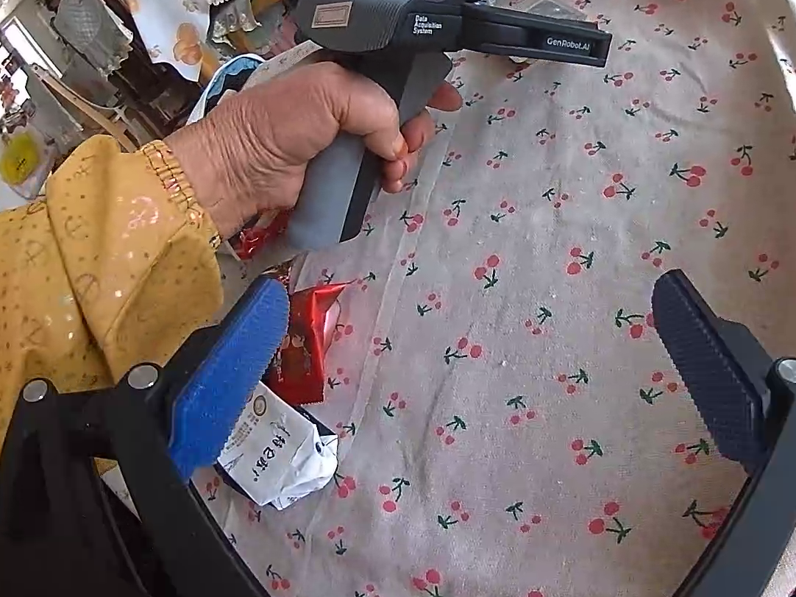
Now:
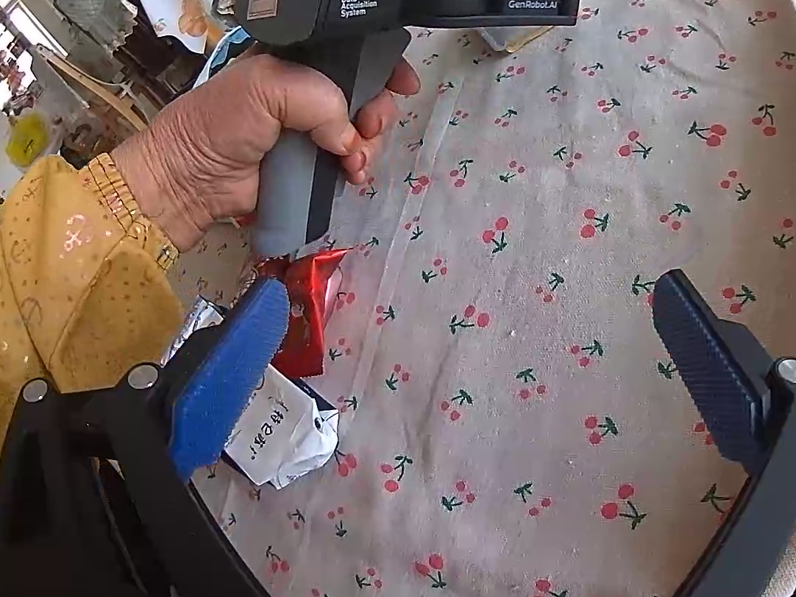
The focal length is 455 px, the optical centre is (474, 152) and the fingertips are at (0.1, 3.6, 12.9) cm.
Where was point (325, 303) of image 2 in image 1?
[323, 334]
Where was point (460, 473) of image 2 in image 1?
[455, 494]
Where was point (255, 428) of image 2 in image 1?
[257, 451]
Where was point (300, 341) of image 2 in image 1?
[300, 369]
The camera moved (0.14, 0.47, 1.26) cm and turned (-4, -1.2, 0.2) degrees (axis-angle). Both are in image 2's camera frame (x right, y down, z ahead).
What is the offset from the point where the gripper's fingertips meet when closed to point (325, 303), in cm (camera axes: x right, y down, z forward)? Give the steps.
In image 1: (323, 334)
Lens distortion: too large to triangulate
Estimated depth ≈ 22.5 cm
Right of the camera ≈ -8.0 cm
Down from the camera ≈ 8.1 cm
From the fingertips = (right, down, depth) - fingertips = (-8.0, 8.1, 22.5) - (0.1, 3.6, 12.9) = (-8.1, 4.5, 9.6) cm
Between the fingers? no
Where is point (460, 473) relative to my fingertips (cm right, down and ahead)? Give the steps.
In image 1: (455, 494)
Lens distortion: too large to triangulate
Estimated depth ≈ 14.0 cm
Right of the camera ≈ -0.5 cm
Down from the camera ≈ 12.1 cm
From the fingertips = (right, down, depth) - fingertips = (-0.5, 12.1, 14.0) - (0.1, 3.6, 12.9) = (-0.6, 8.5, 1.1) cm
Between the fingers? no
